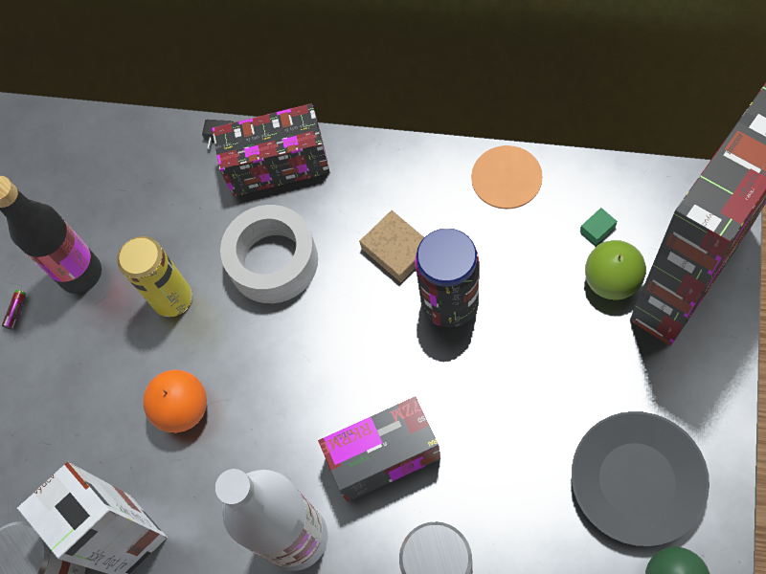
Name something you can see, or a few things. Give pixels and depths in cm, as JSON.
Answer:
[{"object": "box", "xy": [270, 150], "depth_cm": 120.3}]

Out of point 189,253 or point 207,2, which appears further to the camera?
point 207,2

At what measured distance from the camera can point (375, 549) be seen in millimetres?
1075

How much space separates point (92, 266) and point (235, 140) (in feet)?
0.797

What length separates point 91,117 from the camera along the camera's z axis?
1337mm

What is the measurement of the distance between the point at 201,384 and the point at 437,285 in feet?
1.010

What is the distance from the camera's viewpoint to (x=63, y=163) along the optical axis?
1312 mm

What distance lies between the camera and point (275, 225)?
121.1 cm

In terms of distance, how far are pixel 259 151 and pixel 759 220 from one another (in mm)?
631

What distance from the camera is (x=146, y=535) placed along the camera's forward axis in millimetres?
1048

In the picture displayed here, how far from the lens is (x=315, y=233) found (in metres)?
1.235

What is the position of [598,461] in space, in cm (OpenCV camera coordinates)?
(24.6, 19.9, 108.3)

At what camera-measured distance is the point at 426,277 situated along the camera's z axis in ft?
3.447

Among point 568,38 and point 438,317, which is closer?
point 438,317

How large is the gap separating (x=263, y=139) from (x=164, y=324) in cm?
26.7

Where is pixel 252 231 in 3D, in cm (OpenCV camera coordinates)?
(-16.6, -7.0, 121.2)

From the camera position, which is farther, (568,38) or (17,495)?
(568,38)

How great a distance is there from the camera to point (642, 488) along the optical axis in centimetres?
107.0
